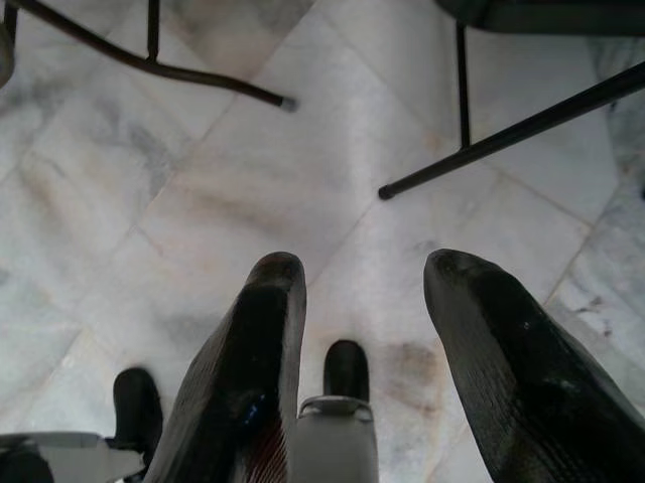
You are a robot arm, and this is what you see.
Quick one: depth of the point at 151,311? ~0.686 m.
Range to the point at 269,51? ~0.762 m.
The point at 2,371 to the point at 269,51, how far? ~0.733 m.
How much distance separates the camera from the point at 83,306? ~0.698 m.
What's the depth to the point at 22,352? ~0.693 m.
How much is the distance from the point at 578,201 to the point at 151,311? ~0.741 m.
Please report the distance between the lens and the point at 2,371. ~0.691 m.
